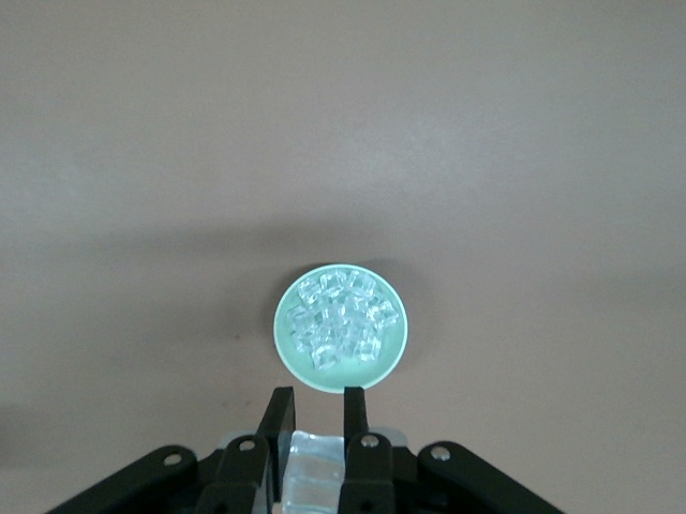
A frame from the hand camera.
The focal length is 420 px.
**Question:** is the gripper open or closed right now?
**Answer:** the gripper is open, with a gap between its two fingers.

**Question:** Which is nearer in depth, the spot at pixel column 554, row 229 or the ice cube at column 313, row 467?
**Answer:** ice cube at column 313, row 467

**Question:** Does the spot at pixel column 155, row 233 lie beyond 18 cm of the camera? Write 1 for yes and 0 for no.
**Answer:** 1

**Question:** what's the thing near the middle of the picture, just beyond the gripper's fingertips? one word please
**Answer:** bowl

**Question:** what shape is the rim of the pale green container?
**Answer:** its rim is round.

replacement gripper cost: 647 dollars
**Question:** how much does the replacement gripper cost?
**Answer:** the replacement gripper costs 647 dollars.

